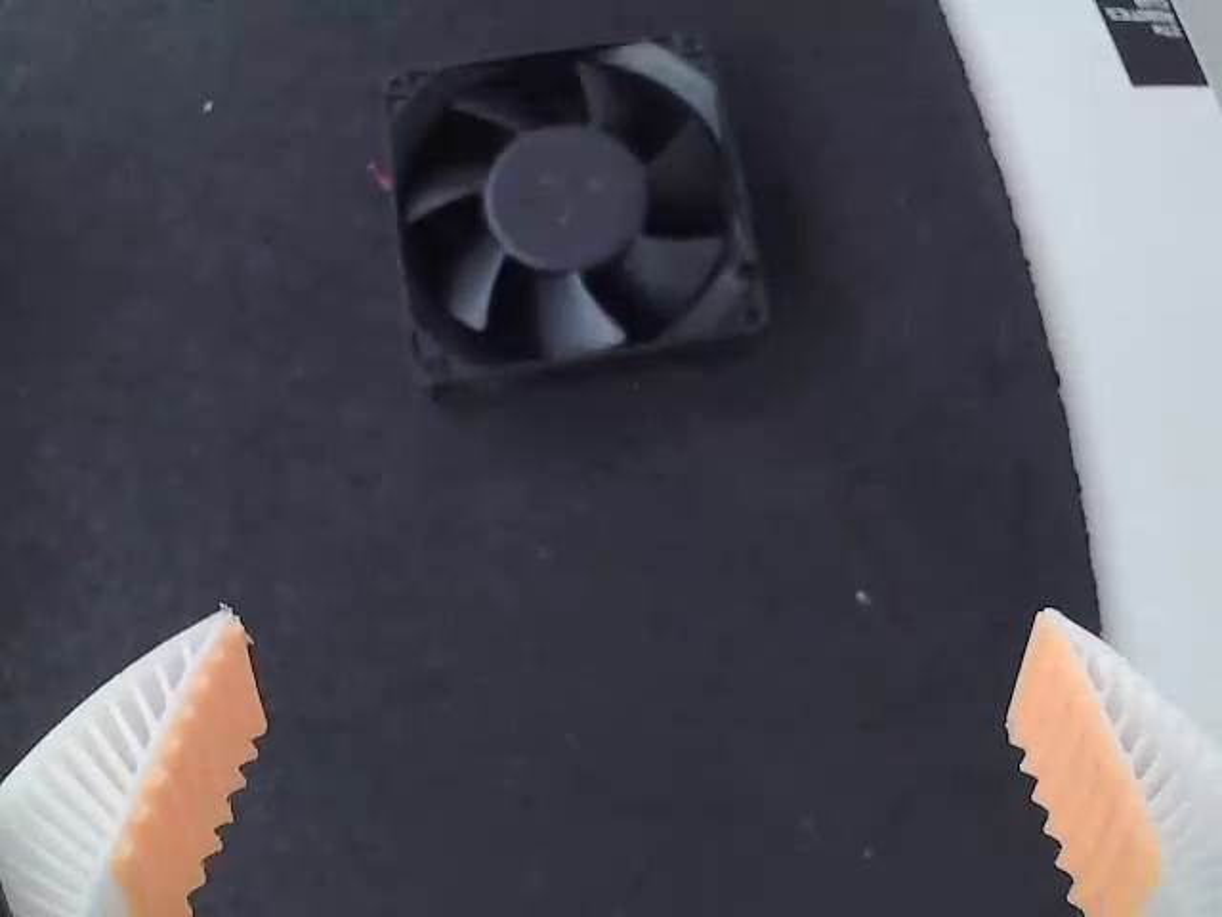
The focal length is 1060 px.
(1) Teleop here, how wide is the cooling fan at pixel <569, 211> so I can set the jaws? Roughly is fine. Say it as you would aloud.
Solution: Nine centimetres.
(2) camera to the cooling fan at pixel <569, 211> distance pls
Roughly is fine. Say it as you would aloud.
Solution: Twenty-seven centimetres.
